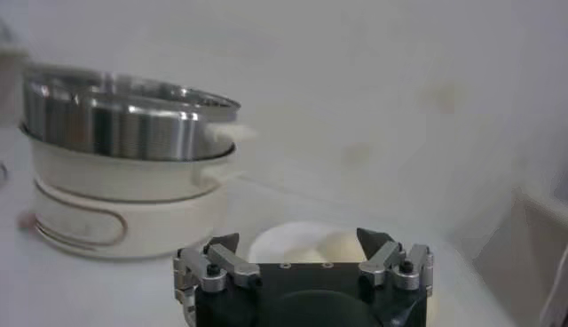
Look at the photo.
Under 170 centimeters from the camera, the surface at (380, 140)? Yes
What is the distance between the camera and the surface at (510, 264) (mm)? It's roughly 660 millimeters from the lens.
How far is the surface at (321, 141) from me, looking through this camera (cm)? Depth: 71.5 centimeters.
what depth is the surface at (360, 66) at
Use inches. Approximately 26.3 inches.
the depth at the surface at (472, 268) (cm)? Roughly 65.1 centimeters from the viewpoint.
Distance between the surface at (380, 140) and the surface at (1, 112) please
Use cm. Close to 71.4 centimeters.
